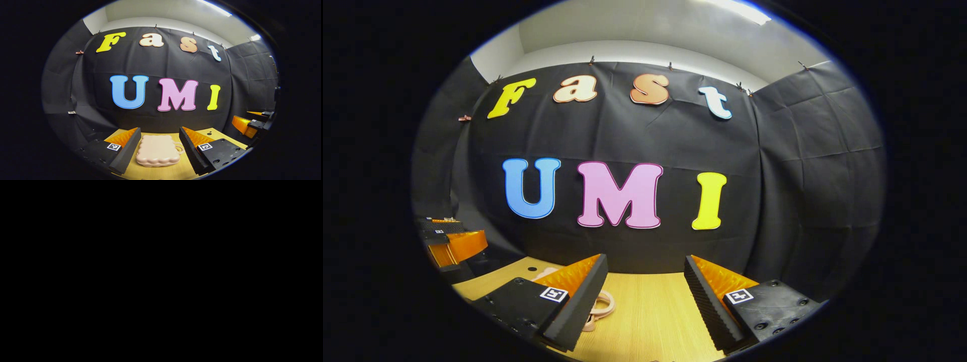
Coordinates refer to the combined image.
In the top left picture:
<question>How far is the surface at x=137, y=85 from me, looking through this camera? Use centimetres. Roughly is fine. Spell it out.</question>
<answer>Sixty-five centimetres</answer>
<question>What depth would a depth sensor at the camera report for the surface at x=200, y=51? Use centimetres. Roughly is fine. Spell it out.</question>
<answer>Sixty-eight centimetres</answer>
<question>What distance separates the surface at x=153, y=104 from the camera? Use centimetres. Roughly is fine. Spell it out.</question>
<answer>Sixty-seven centimetres</answer>
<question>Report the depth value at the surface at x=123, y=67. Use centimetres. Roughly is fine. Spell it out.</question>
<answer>Sixty-three centimetres</answer>
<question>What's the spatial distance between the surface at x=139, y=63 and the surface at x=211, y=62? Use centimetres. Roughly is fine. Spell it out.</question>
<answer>Seventy-five centimetres</answer>
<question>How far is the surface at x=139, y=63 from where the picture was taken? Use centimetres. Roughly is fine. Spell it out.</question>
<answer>Sixty-five centimetres</answer>
